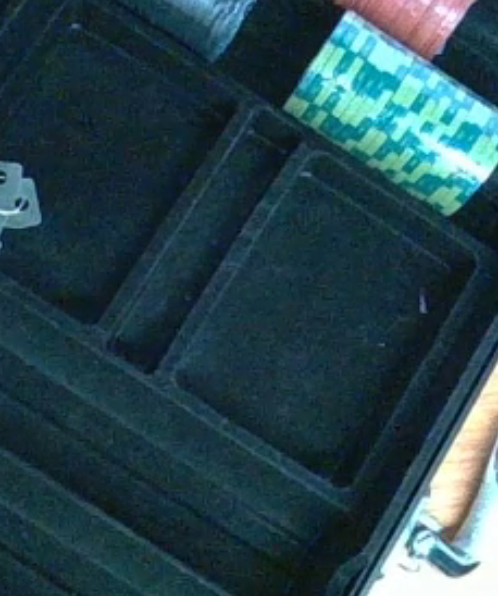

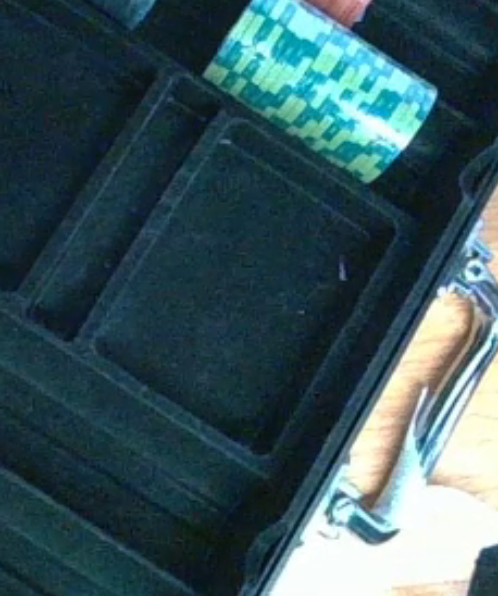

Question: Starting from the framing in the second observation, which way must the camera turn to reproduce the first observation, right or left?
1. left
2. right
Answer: 1

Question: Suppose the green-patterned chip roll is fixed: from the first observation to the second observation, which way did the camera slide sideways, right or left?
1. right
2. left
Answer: 1

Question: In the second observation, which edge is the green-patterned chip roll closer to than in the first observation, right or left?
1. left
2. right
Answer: 1

